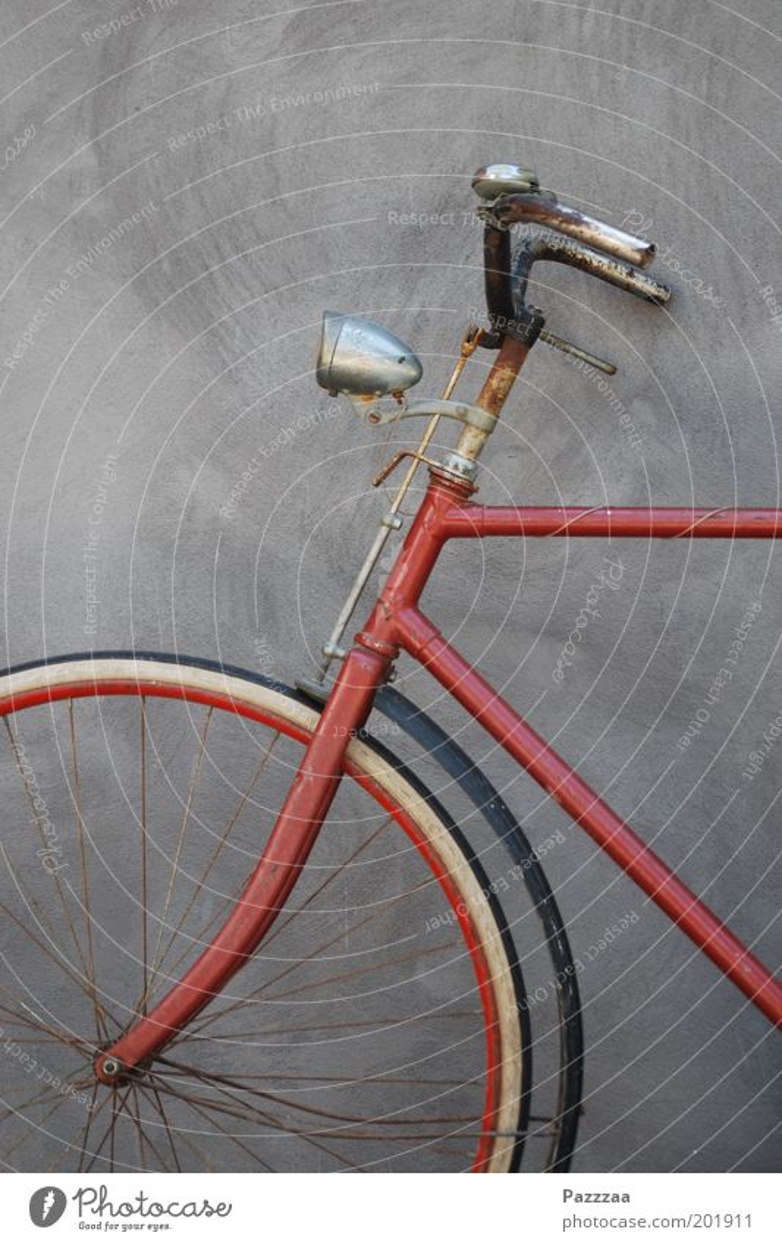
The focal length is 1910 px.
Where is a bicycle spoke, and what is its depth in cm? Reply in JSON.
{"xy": [85, 873], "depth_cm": 171.9}
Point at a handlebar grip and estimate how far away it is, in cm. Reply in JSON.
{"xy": [574, 226], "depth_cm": 129.1}
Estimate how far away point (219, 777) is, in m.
1.720
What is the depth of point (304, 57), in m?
1.624
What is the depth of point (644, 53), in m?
1.605
